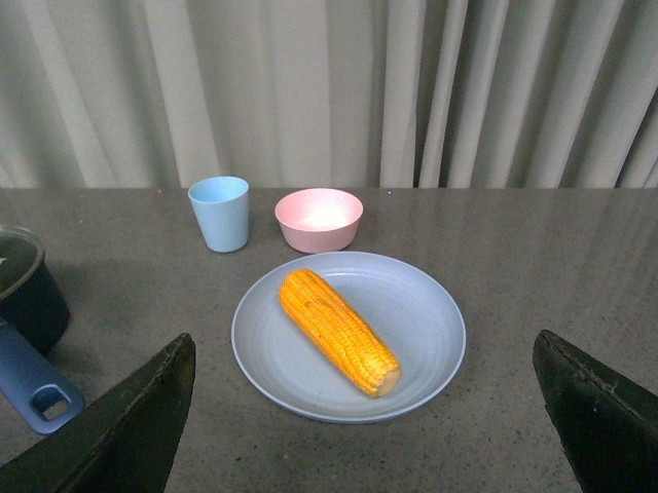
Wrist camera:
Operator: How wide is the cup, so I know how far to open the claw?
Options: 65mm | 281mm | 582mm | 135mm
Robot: 65mm
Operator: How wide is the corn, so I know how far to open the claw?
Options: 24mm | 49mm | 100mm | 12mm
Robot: 49mm
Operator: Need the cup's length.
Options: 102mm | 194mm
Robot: 102mm
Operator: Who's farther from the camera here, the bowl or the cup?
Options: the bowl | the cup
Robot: the bowl
